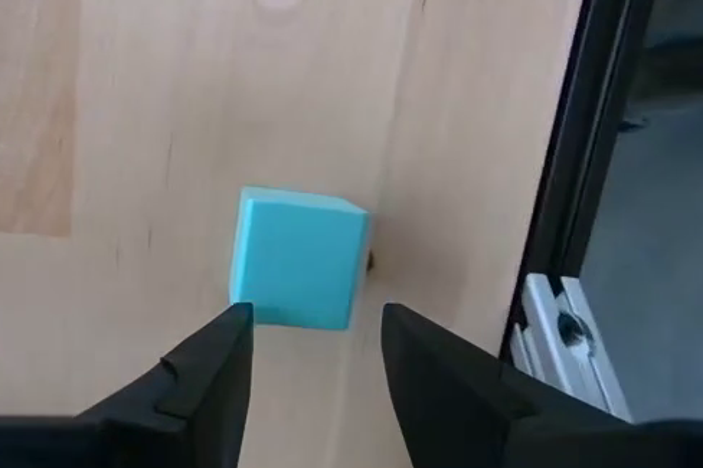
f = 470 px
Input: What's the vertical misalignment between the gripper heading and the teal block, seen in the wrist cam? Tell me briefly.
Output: Target offset 1.7 cm up.
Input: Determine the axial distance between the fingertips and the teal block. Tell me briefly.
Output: Around 1.7 cm forward.
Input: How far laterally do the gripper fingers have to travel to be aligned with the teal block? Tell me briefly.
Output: Close to 0.6 cm to the left.
